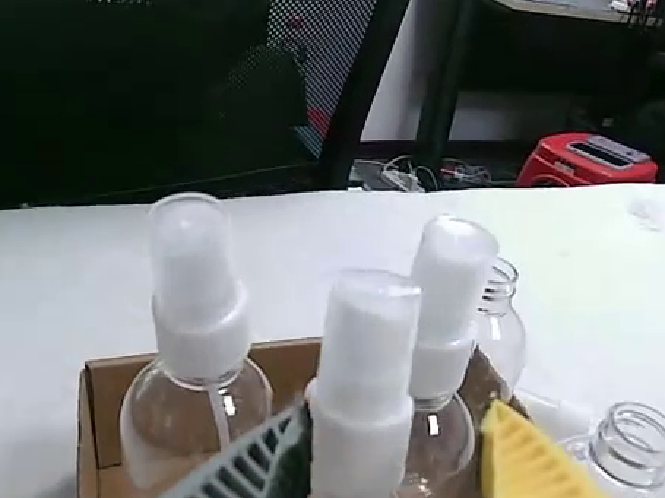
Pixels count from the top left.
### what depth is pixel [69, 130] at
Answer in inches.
23.3 in.

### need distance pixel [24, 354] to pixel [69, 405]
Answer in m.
0.046 m.

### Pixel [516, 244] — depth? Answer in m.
0.491 m.

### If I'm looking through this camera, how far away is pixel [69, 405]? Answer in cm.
30.5 cm.

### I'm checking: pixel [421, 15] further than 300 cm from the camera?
Nope.

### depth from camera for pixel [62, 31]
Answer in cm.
53.0 cm.

